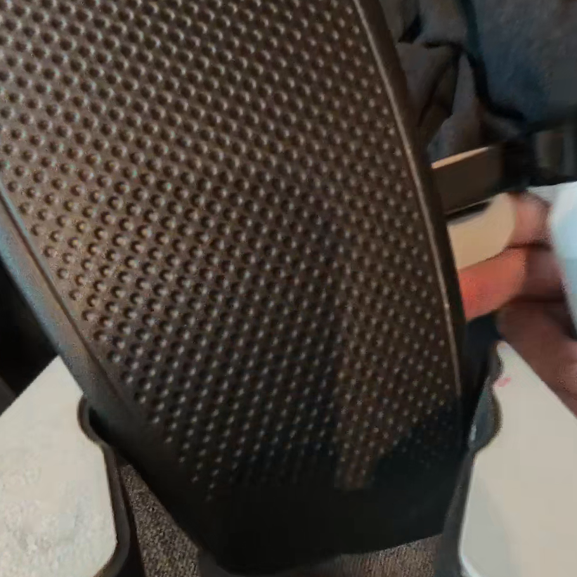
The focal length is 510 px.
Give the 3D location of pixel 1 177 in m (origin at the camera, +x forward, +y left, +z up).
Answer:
(0.100, 0.053, 0.019)

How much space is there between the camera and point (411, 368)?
0.373ft

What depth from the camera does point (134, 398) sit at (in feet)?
0.329

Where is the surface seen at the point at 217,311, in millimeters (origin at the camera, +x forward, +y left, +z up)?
(106, 15, -6)

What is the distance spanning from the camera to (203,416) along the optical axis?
0.338ft

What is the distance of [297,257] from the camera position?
0.110 meters

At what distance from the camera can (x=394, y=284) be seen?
114mm

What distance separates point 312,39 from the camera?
114 mm

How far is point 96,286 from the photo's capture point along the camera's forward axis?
102 mm

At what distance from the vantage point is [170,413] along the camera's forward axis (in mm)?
102

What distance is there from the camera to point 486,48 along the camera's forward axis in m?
0.364
